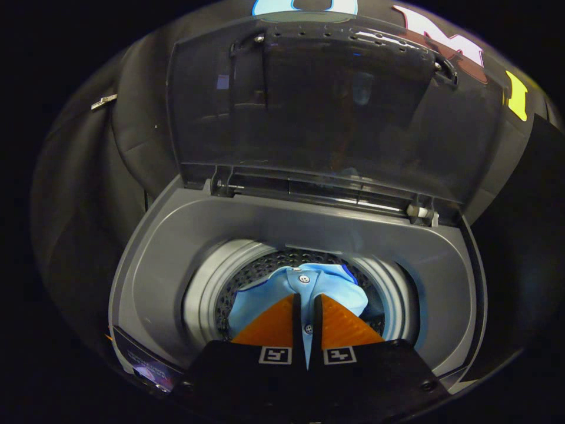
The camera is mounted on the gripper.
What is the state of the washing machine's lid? Open and raised
Check if point <199, 189> is closer to camera than point <304, 215>. nope
Estimate the distance that separates point <266, 122> and the grey top-loading washing machine at <176, 247>. No need to be exact. 174 mm
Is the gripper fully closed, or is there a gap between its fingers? Slightly open, with a narrow gap
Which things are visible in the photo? A washing machine with a dark lid, light blue fabric, a gripper with orange fingers, dark fabric and colourful letters are visible.
Please tell me the depth of point <268, 191> as seen from the camera. No need to be exact. 213 mm
What is the distance between the camera and point <266, 122>? No need to be exact. 168 mm
